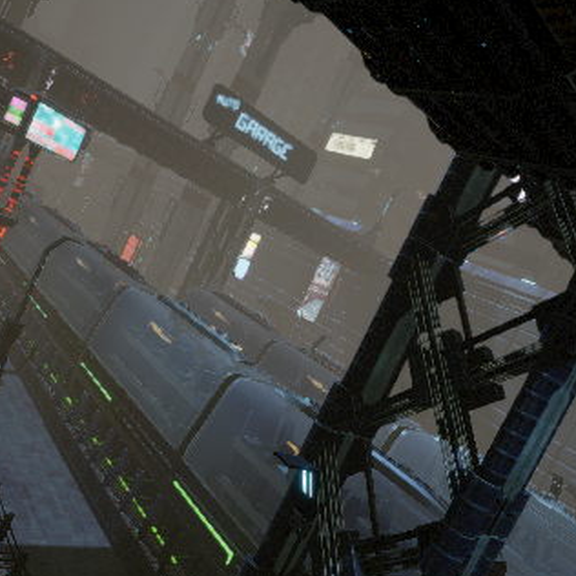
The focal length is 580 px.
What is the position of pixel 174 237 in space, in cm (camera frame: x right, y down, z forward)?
(-860, -356, 4654)

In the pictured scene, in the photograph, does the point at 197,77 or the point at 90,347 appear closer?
the point at 90,347

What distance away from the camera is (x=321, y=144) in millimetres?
64577

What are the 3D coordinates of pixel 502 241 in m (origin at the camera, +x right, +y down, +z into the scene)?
(18.71, -3.82, 50.08)

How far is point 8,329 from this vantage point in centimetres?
1930

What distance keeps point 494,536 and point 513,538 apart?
1071cm

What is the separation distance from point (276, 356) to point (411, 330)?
17533 mm

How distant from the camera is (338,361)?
46.1 metres

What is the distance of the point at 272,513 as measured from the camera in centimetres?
1596

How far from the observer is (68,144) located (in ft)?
76.1

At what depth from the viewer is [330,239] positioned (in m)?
42.1

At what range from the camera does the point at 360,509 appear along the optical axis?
12820mm

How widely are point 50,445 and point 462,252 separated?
562 inches

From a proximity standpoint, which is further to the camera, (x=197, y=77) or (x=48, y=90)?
(x=197, y=77)

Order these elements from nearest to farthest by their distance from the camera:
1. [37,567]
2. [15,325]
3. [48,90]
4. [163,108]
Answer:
[37,567] < [15,325] < [48,90] < [163,108]

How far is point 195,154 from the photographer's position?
34850 mm

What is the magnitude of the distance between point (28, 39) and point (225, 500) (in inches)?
974

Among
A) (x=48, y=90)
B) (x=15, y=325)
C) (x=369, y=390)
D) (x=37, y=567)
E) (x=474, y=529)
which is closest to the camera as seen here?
(x=474, y=529)

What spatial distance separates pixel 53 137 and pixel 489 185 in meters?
18.3

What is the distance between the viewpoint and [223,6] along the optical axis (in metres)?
54.9

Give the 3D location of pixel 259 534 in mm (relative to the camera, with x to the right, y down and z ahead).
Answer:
(-646, 5865, 13262)

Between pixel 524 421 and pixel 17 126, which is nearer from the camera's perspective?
pixel 524 421

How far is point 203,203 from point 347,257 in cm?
1216
